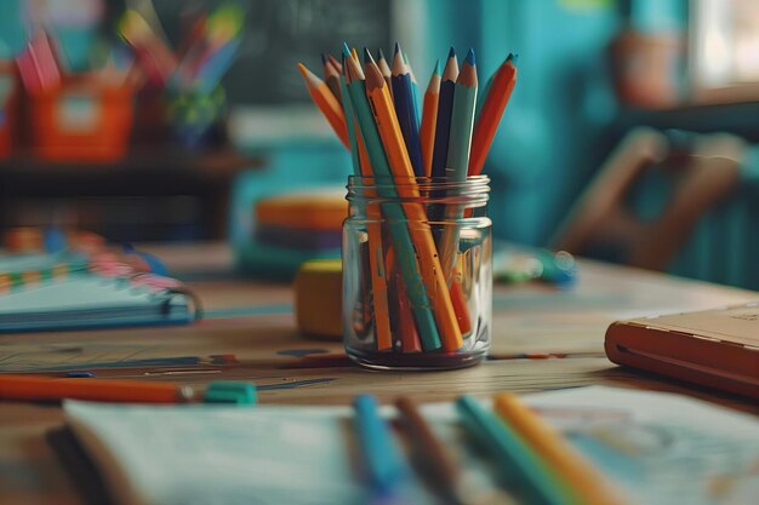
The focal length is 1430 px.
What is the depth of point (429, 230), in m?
0.762
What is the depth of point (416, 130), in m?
0.763
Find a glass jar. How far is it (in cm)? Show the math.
Position in the image: (417, 273)
Edge pixels: (417, 178), (417, 367)
Apparent size = 367 - 178 = 189 px
True size ≈ 10.1 cm
Distance = focal length * true size / apparent size = 1430 * 10.1 / 189 = 76.4 cm
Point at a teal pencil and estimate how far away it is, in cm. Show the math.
Position in the image: (392, 206)
Edge pixels: (346, 46), (433, 349)
Apparent size = sqrt((433 - 346)^2 + (349 - 46)^2) = 315 px
True size ≈ 16.6 cm
Distance = focal length * true size / apparent size = 1430 * 16.6 / 315 = 75.4 cm
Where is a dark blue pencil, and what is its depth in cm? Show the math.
Position in the image: (406, 110)
Edge pixels: (395, 42), (418, 176)
Apparent size = sqrt((418 - 395)^2 + (176 - 42)^2) = 136 px
True size ≈ 7.2 cm
Distance = focal length * true size / apparent size = 1430 * 7.2 / 136 = 75.7 cm
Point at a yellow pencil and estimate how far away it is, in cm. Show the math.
Position in the image: (414, 208)
Edge pixels: (367, 51), (455, 349)
Apparent size = sqrt((455 - 367)^2 + (349 - 51)^2) = 311 px
True size ≈ 16.4 cm
Distance = focal length * true size / apparent size = 1430 * 16.4 / 311 = 75.4 cm
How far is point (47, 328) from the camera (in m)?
0.915
